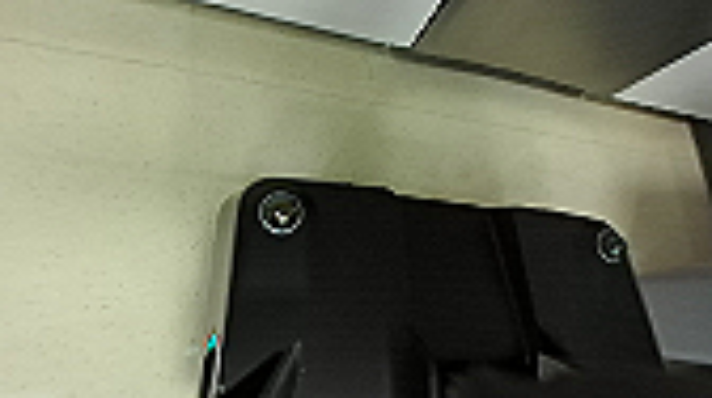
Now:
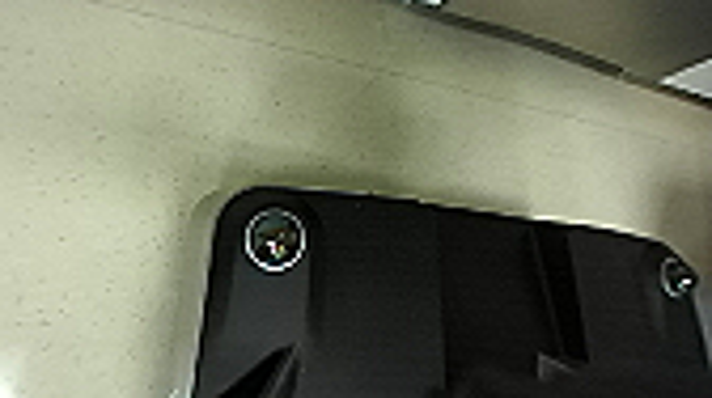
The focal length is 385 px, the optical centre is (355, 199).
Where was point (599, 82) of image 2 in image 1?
[564, 103]
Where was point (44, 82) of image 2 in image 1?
[106, 124]
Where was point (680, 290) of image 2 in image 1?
[614, 256]
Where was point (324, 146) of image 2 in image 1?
[323, 164]
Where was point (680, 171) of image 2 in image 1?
[648, 175]
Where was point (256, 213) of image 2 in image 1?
[266, 195]
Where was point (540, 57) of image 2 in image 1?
[507, 85]
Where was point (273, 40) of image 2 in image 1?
[279, 82]
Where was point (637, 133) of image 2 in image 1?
[603, 144]
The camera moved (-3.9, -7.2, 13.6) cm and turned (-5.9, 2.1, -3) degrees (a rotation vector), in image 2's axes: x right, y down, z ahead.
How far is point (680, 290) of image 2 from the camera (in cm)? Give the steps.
In image 1: (614, 256)
Lens distortion: small
Without the rotation = (614, 256) rotated by (5.9, -2.1, 3) degrees = (589, 228)
Disparity in x = 589 - 680 = -91 px
Pixels from centre = 589 - 355 = 234 px
Depth = (focal length × move right - pixels from centre × move ahead) / disparity = (385 × (-3.9) - 234 × 13.6) / (-91) = (-1501.5 - 3182.4) / (-91) = -4683.9 / (-91) = 51.5 cm
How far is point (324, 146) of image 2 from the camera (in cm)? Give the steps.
In image 1: (323, 164)
Lens distortion: small
Without the rotation = (323, 164) rotated by (5.9, -2.1, 3) degrees = (311, 121)
Disparity in y = 121 - 146 = -25 px
Pixels from centre = 121 - 199 = -78 px
Depth = (focal length × move down - pixels from centre × move ahead) / disparity = (385 × (-7.2) - (-78) × 13.6) / (-25) = (-2772 - (-1060.8)) / (-25) = -1711.2 / (-25) = 68.4 cm
